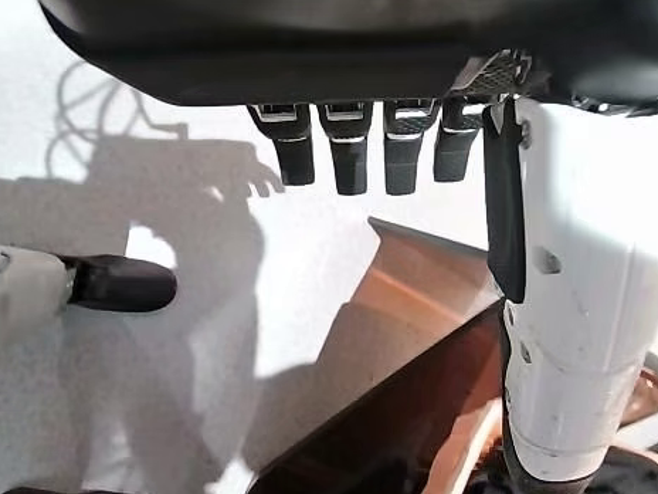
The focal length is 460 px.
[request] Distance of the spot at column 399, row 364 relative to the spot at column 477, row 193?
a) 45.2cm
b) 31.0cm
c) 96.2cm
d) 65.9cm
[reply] b
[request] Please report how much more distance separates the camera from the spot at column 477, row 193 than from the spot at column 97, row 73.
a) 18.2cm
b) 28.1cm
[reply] a
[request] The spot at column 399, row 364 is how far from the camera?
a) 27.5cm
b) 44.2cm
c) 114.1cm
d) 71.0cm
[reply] d
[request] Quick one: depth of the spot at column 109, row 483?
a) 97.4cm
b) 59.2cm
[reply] b
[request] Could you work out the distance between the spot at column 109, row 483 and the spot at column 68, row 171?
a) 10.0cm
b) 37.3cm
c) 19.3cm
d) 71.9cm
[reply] b
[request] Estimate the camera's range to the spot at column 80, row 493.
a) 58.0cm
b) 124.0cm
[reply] a
